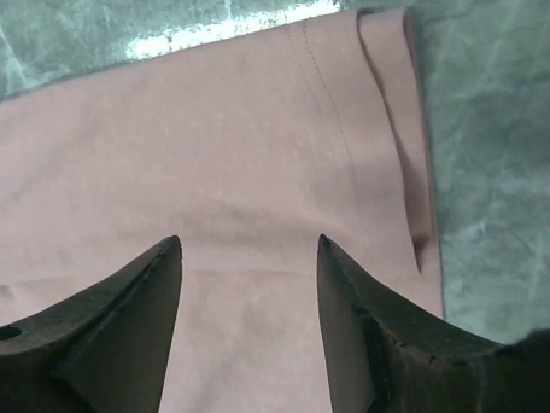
> Based on this photo, what's the distance between the surface at (311, 266) and the surface at (485, 379), in centimetres? No need to be exact.
19 centimeters
> Measure how far the surface at (321, 377) and the surface at (240, 45) are from each other. Report lengths in centimetres. No need to be exact.
17 centimeters
> i need the depth for the surface at (321, 377)
Report lengths in centimetres. No need to be exact.
25 centimeters
